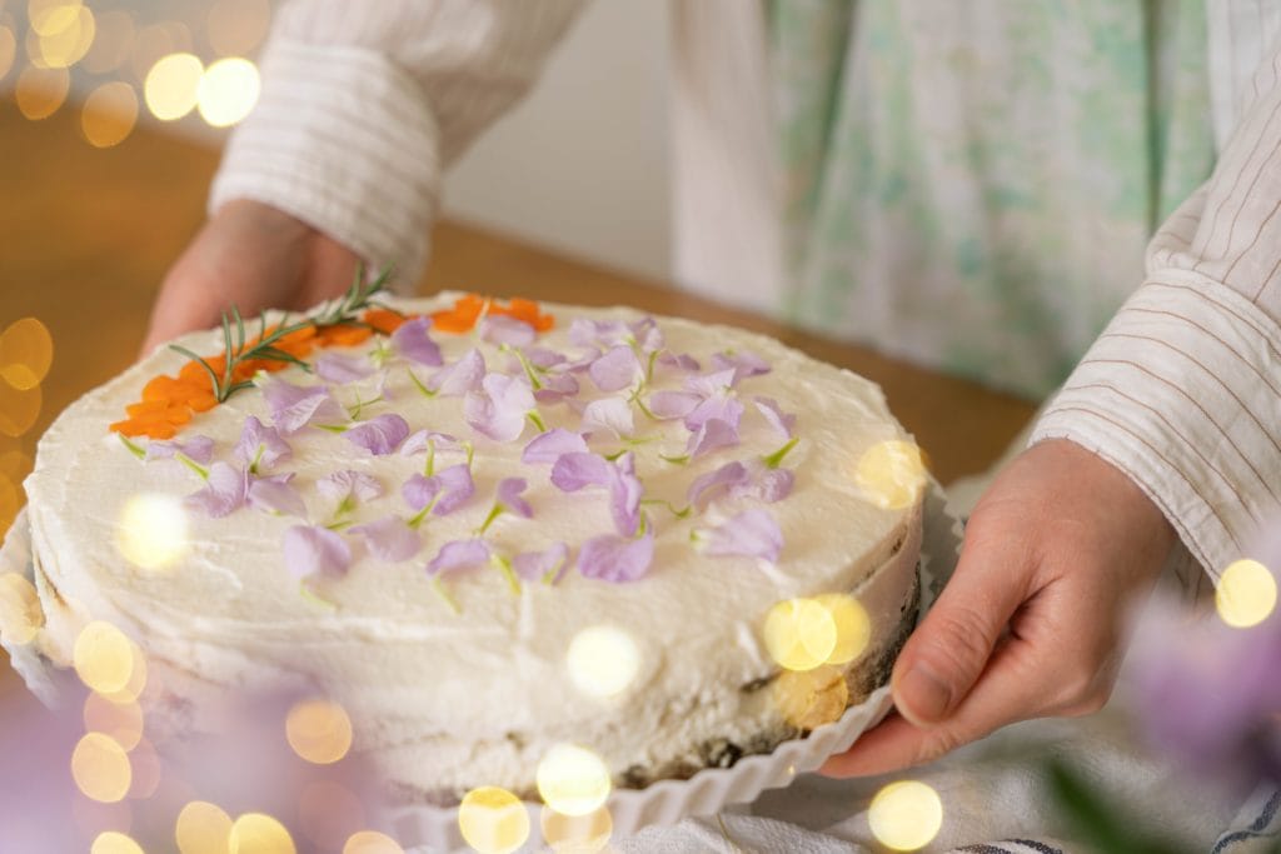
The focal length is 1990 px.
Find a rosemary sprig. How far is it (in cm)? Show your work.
Location: (269, 338)
Edge pixels: (205, 369), (389, 276)
Span in pixels = sqrt((389 - 205)**2 + (369 - 276)**2) = 206 px
Physical span ~ 6.5 cm
Depth = focal length * physical span / span in pixels = 1990 * 6.5 / 206 = 62.8 cm
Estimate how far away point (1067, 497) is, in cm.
54.0
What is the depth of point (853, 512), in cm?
53.4
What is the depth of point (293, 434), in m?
0.556
